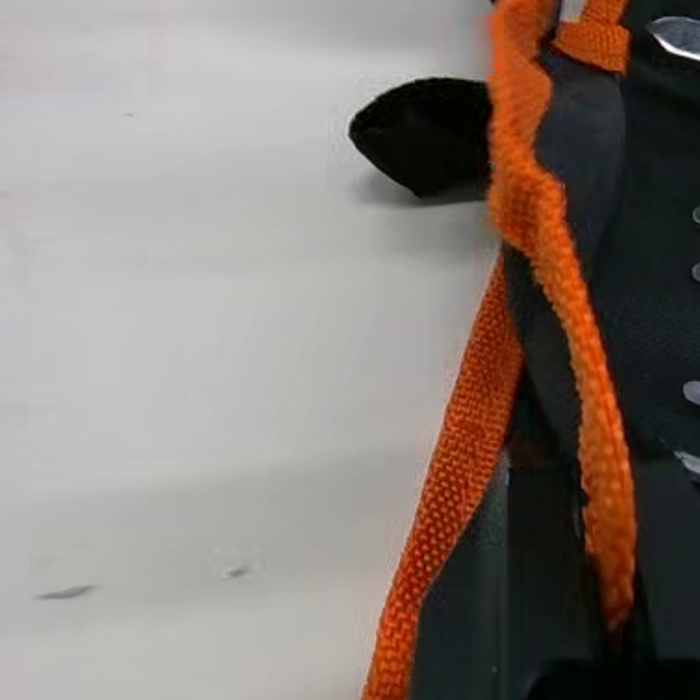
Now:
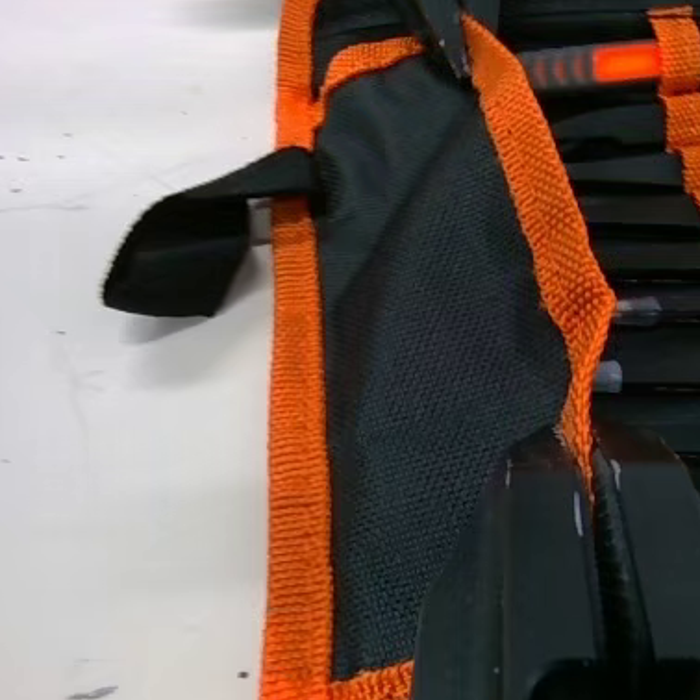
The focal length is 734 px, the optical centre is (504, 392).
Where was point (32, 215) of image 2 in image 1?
out of view
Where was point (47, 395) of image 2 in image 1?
out of view
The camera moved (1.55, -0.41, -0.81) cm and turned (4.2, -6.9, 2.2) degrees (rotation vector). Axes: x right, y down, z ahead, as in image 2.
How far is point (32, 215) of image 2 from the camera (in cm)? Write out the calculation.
Match in image 1: out of view, so can't triangulate
Depth by eye ≈ 15.6 cm
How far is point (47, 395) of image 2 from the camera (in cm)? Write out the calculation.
Match in image 1: out of view, so can't triangulate
Depth by eye ≈ 13.0 cm
